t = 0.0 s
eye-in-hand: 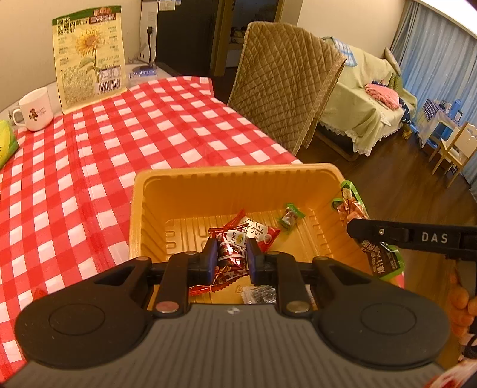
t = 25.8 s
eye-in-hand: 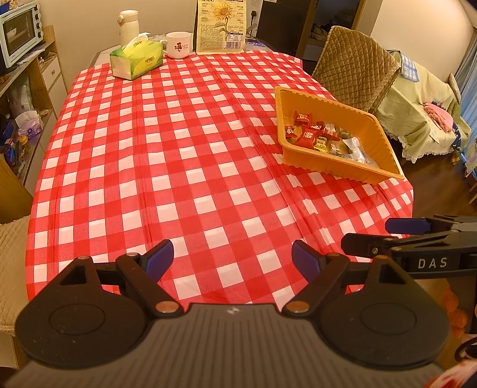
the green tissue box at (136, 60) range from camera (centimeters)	47.7
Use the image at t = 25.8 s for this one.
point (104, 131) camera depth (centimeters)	38.6
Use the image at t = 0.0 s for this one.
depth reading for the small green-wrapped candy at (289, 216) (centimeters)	30.0
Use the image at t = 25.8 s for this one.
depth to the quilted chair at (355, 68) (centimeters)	85.5
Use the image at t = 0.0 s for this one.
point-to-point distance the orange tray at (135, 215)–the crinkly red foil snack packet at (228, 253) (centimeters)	11.9
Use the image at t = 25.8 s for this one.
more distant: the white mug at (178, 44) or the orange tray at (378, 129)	white mug
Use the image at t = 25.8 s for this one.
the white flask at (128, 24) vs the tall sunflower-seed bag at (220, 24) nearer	white flask
